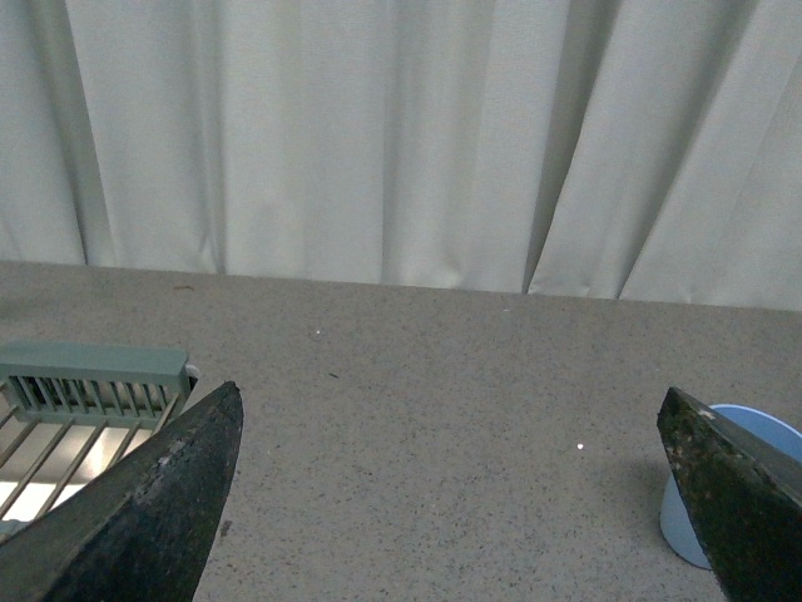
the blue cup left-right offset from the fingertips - 24.4 cm to the right.
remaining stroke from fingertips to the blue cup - 18.3 cm.
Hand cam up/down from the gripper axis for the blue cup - Down.
